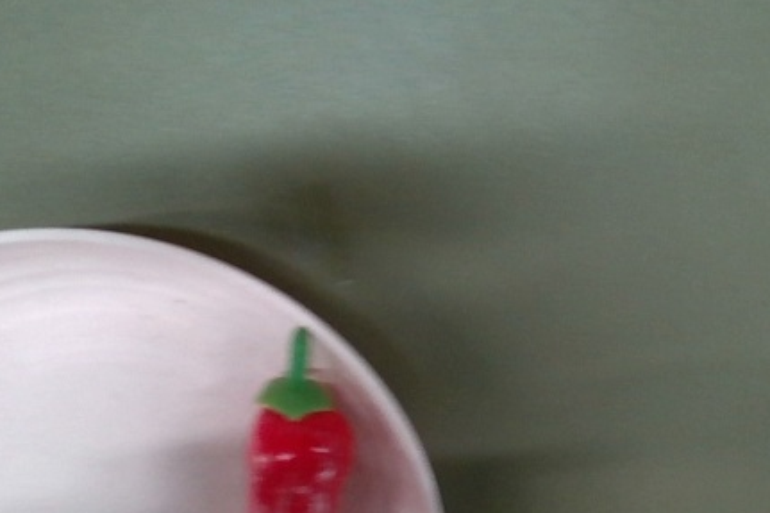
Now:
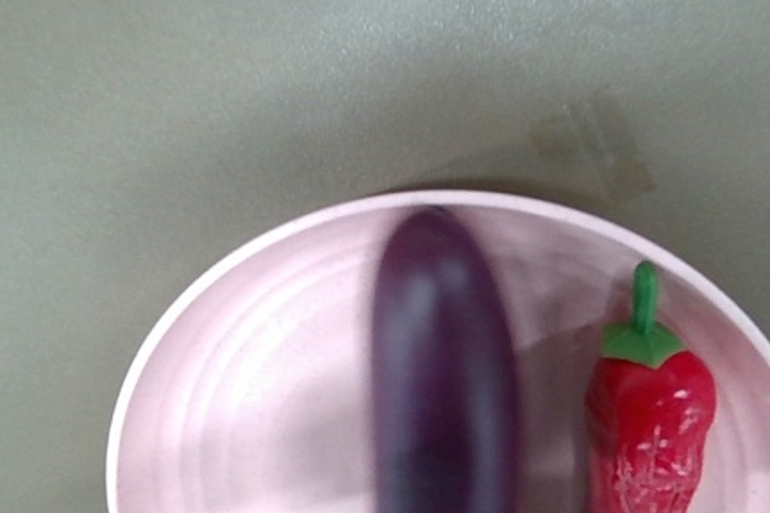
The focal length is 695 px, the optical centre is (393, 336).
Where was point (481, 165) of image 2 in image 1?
[209, 224]
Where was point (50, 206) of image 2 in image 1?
out of view
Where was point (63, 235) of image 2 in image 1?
out of view
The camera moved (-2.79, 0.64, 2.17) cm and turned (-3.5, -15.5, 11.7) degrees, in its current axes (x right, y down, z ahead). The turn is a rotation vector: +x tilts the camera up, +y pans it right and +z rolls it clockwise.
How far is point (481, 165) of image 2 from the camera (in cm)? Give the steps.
In image 1: (209, 224)
Lens distortion: small
Without the rotation = (209, 224) rotated by (3.5, 15.5, -11.7) degrees = (377, 205)
Disparity in x = 377 - 481 = -104 px
Pixels from centre = 377 - 393 = -16 px
Depth = (focal length · move right - pixels from centre · move ahead) / disparity = (695 · (-2.79) - (-16) · 2.17) / (-104) = (-1939.05 - (-34.72)) / (-104) = -1904.33 / (-104) = 18.3 cm
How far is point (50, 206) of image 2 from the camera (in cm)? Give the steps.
In image 1: out of view, so can't triangulate
Estimated depth ≈ 19.8 cm
